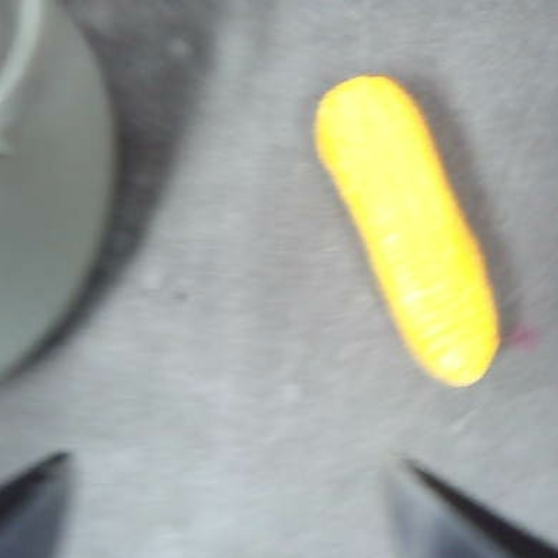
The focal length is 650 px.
Would a small pan to the left move the yellow corn at [377, 150] closer to the edge of the picture? Answer: Yes
In the picture, is moving to the yellow corn at [377, 150] from the centre a move towards or away from the left edge? Answer: Away from
